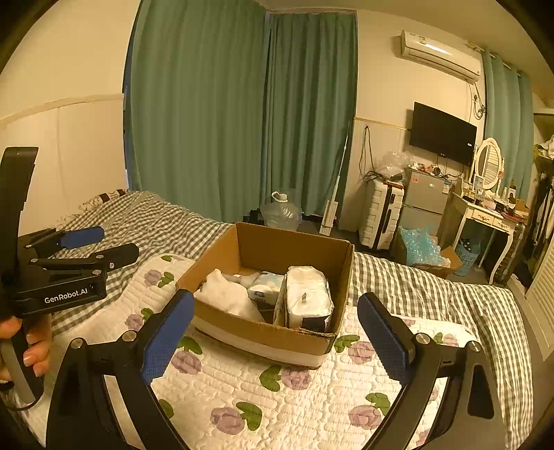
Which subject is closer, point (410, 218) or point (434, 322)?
point (434, 322)

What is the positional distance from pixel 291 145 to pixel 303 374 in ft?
7.124

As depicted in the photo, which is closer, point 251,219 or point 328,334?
point 328,334

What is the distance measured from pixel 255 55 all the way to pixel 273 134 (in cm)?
88.7

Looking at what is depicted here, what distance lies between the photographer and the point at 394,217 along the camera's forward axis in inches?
61.51

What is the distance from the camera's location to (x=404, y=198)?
1.498 m

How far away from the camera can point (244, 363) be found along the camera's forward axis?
0.273 meters

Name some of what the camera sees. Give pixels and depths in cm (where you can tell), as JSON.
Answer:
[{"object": "cardboard box", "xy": [274, 291]}, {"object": "flowered quilt", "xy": [312, 398], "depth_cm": 22.5}, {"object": "white cloth", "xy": [229, 298], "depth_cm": 29.4}]

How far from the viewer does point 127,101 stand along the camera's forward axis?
2.155ft

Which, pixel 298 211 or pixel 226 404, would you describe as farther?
pixel 298 211

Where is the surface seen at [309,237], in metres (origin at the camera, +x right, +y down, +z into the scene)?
(0.057, 0.008, 0.366)

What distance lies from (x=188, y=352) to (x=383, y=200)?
1.667m

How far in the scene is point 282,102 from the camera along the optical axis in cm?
193.0

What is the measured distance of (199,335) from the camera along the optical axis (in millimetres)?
308

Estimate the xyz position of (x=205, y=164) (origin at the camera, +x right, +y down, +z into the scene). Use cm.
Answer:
(-51.1, -49.1, 143.2)

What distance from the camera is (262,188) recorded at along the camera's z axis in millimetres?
2338

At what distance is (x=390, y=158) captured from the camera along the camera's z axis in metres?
1.619

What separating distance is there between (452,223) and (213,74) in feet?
7.803
